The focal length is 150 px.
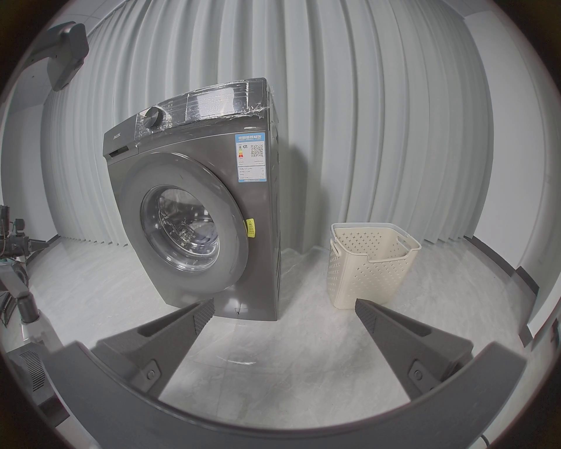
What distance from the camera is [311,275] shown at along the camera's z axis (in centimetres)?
88.3

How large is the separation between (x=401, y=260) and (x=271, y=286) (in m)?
0.535

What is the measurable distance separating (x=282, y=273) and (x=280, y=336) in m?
0.395

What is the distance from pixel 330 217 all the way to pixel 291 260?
0.398 metres

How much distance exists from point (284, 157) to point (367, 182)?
54.2 cm

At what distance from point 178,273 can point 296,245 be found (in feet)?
2.497

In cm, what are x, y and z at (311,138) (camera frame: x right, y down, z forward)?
(16.7, -46.9, 75.3)

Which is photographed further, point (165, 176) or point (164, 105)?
point (165, 176)

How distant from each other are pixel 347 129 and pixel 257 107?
706mm

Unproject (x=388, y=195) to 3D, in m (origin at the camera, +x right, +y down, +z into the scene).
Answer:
(0.730, -0.195, 0.891)

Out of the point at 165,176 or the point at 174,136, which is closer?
the point at 174,136

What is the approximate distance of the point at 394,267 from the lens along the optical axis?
1.736 ft

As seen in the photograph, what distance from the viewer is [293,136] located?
2.569 ft

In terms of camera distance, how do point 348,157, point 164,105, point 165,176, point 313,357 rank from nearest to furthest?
point 164,105 < point 165,176 < point 313,357 < point 348,157

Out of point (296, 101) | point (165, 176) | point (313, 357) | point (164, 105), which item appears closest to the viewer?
point (164, 105)

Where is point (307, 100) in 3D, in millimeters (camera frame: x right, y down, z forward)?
(137, -653, 661)

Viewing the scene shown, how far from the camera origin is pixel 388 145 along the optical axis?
75.6cm

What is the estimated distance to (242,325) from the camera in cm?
59.2

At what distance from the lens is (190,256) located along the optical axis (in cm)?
53.0

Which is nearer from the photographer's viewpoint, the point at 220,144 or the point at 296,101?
the point at 220,144

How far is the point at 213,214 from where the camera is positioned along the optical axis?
0.381 metres

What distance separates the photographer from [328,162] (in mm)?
861

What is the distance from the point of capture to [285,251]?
1.107 meters
